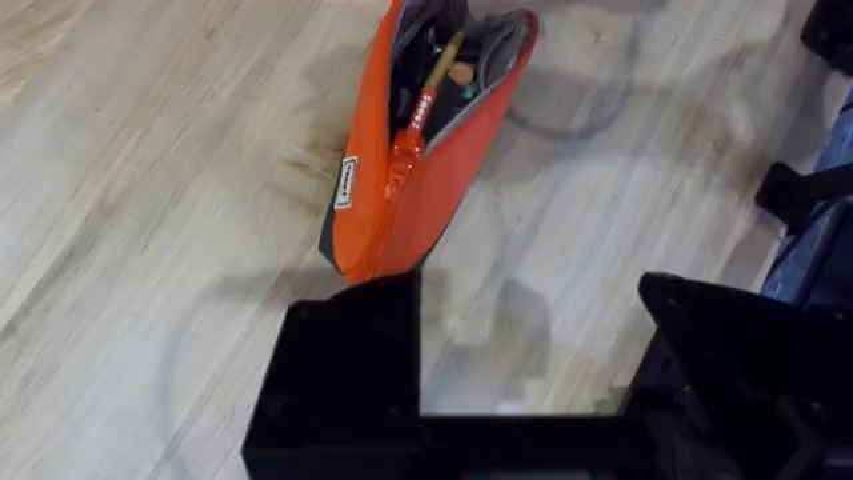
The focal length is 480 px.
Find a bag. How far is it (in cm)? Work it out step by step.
Pixel: (383, 228)
Edge pixels: (354, 109), (481, 163)
Apparent span = sqrt((481 - 354)**2 + (163 - 109)**2) = 138 px
Actual span ~ 9.2 cm
Depth = focal length * actual span / apparent span = 480 * 9.2 / 138 = 32.0 cm
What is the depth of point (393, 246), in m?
0.314
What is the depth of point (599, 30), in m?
0.433
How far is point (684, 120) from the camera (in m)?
0.437
